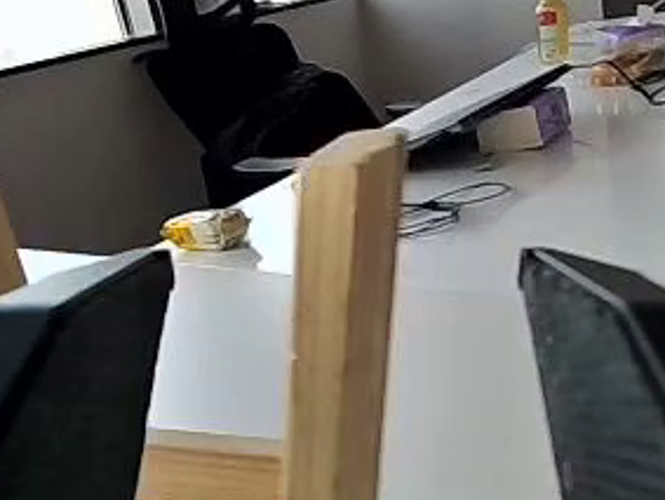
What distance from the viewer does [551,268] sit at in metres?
0.088

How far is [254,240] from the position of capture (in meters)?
0.845

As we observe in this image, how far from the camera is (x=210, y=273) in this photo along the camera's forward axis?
78.0 cm

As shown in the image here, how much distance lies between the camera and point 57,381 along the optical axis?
0.070 m

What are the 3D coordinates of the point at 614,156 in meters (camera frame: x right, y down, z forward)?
(0.350, -0.117, 0.866)

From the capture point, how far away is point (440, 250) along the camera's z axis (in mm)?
704

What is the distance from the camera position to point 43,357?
6.8 centimetres

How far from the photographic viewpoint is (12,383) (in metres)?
0.065

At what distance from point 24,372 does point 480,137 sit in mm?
972

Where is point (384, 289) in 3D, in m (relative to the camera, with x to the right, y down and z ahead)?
(0.010, 0.008, 0.143)

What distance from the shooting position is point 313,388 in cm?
13.9

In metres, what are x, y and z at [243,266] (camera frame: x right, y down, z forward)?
(-0.096, 0.017, 0.775)

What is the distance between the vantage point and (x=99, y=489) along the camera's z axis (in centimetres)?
8.1
